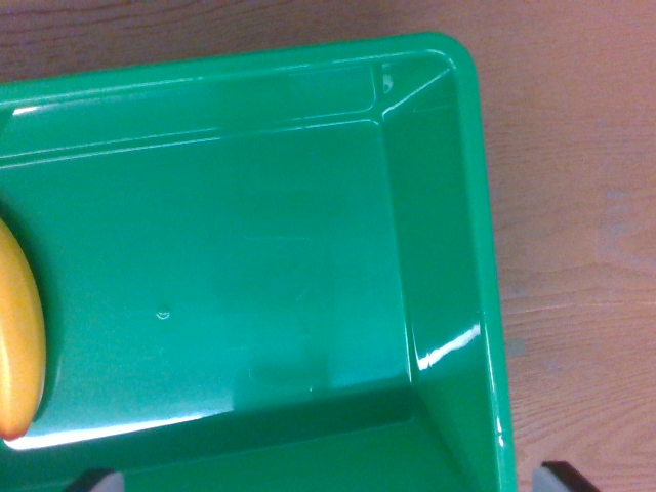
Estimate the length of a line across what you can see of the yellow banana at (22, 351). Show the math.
True size: about 12.2 cm
Opposite edges: (22, 252), (22, 435)
Size in pixels = 435 - 252 = 183 px
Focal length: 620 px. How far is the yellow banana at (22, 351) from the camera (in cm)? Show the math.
Depth = focal length * true size / size in pixels = 620 * 12.2 / 183 = 41.3 cm
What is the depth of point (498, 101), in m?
0.442
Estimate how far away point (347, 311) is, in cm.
45.5
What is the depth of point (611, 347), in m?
0.477
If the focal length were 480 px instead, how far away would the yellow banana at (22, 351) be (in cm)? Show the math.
Depth = focal length * true size / size in pixels = 480 * 12.2 / 183 = 32.0 cm
